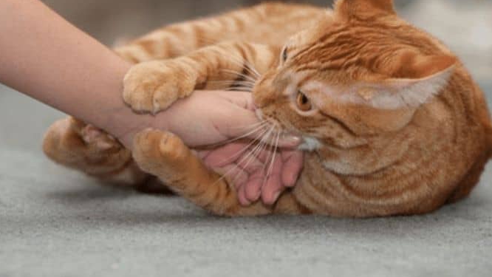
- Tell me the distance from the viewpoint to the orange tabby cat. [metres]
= 1.170
